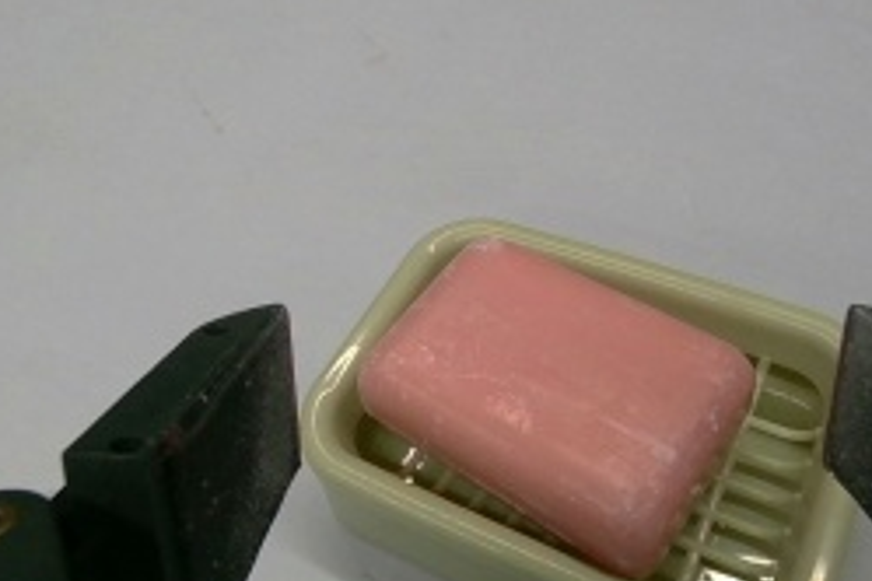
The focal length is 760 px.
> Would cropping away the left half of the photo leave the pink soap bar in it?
Yes
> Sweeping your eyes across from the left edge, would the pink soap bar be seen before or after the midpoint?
After
